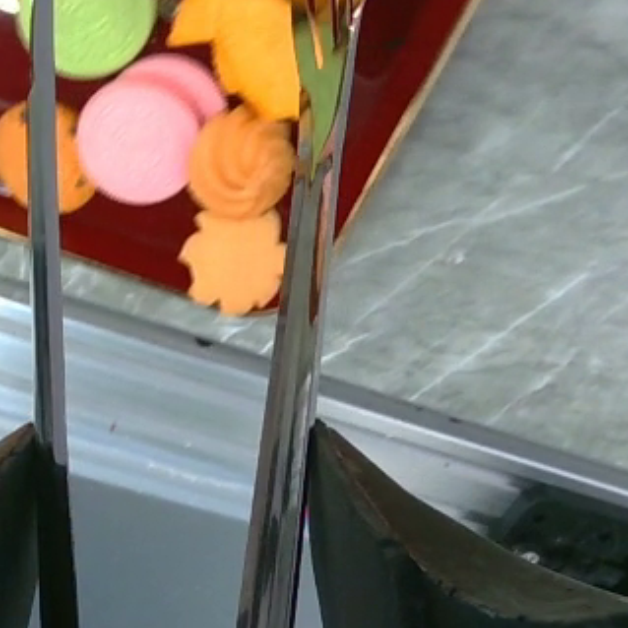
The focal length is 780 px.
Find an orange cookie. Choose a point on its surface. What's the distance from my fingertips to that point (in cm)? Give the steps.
Where the fingertips would meet: pixel (175, 444), depth: about 14.9 cm
Orange cookie: pixel (235, 258), depth: about 29.3 cm
Ahead = object depth - fingertip depth = 29.3 - 14.9 = 14.4 cm
Right of the fingertips: about 1.7 cm
Down from the fingertips: about -5.2 cm
Total distance = sqrt(ahead^2 + right^2 + down^2) = sqrt(14.4^2 + 1.7^2 + (-5.2)^2) = 15.4 cm
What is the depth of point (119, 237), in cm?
30.8
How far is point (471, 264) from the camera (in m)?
0.317
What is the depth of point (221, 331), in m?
0.340
